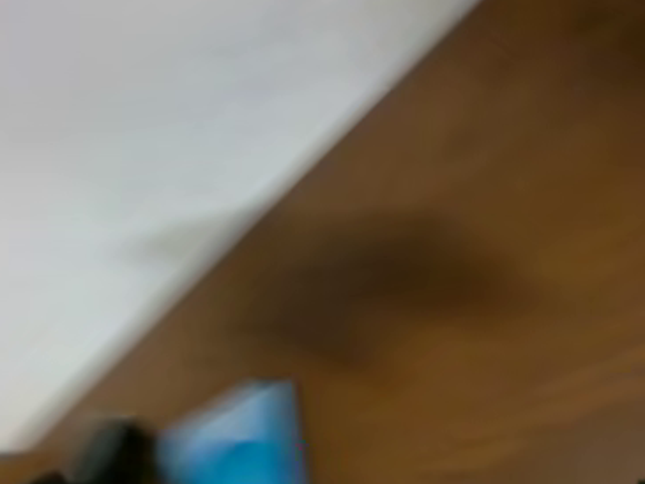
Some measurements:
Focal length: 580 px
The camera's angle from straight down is 43 deg.
